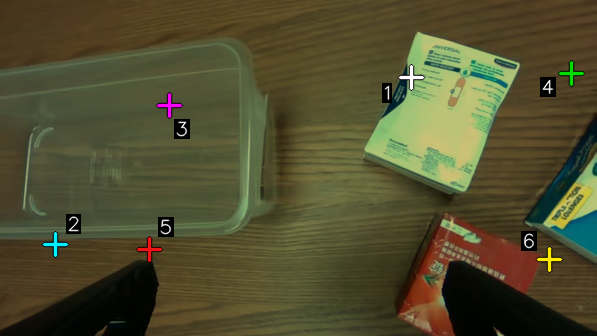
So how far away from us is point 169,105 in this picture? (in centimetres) 31.3 cm
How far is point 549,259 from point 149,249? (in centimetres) 35.5 cm
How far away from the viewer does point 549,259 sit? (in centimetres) 23.5 cm
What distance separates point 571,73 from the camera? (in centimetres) 25.1 cm
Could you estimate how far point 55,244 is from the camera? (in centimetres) 32.8 cm
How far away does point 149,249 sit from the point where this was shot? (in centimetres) 30.5 cm
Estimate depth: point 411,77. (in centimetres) 24.2 cm
